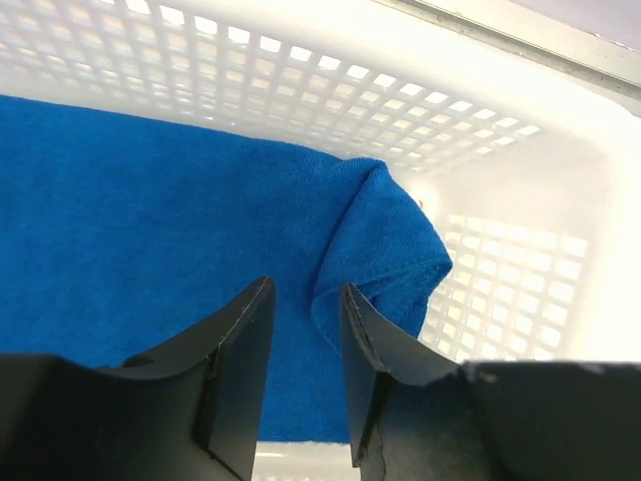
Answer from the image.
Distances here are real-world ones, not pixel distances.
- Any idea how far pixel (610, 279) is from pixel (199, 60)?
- 186 millimeters
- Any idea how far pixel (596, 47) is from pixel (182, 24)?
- 286 millimeters
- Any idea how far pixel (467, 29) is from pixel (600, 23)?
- 96 millimeters
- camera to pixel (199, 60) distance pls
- 148 millimeters
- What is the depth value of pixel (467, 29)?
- 261 millimeters
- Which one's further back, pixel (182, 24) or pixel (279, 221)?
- pixel (279, 221)
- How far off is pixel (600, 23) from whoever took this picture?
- 269 millimeters
